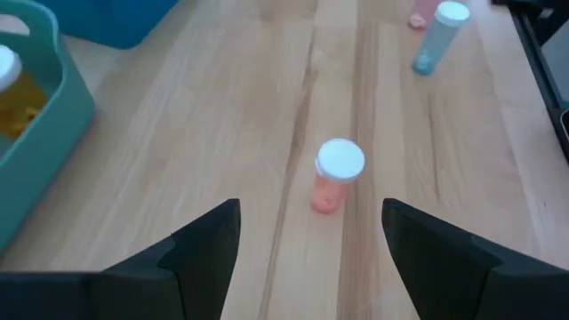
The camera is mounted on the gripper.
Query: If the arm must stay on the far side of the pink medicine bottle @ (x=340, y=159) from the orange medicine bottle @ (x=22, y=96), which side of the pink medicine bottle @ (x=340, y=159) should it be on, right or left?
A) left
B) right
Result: B
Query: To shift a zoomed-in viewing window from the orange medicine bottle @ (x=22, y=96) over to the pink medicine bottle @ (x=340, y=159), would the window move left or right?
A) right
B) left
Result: A
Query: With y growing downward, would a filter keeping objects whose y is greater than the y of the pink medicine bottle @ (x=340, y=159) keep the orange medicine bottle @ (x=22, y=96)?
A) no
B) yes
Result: A
